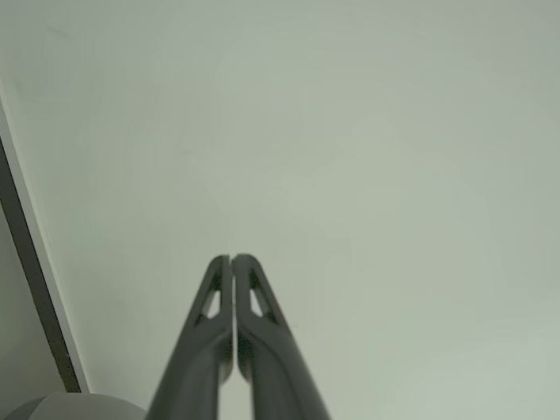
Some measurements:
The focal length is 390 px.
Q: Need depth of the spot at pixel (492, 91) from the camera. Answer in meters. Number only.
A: 0.69
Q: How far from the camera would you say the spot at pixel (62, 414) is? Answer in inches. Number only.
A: 24
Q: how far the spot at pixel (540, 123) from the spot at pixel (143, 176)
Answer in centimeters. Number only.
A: 70
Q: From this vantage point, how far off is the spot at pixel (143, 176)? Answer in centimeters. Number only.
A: 71
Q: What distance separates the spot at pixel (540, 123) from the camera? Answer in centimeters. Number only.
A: 72
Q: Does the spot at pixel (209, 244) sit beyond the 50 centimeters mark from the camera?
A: yep
